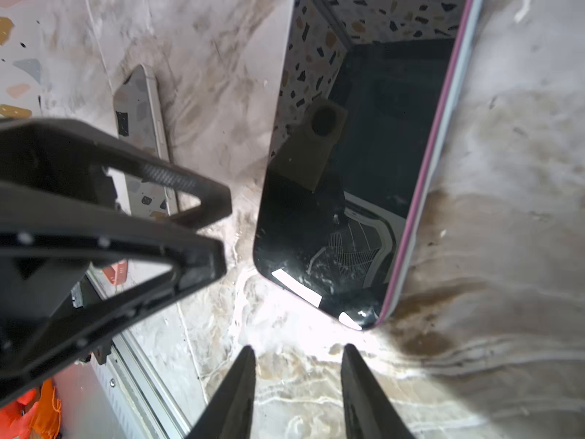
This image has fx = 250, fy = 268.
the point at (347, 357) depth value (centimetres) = 8.4
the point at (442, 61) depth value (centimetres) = 8.3
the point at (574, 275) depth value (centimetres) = 7.3
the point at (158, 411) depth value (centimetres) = 25.4
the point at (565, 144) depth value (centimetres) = 7.2
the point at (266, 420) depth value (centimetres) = 16.1
